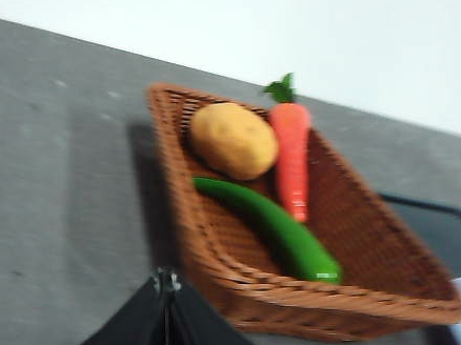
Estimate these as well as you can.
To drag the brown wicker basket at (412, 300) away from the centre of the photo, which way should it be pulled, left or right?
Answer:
right
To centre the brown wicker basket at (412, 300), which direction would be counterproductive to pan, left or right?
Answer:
left
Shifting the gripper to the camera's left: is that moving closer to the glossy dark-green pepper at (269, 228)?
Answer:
no
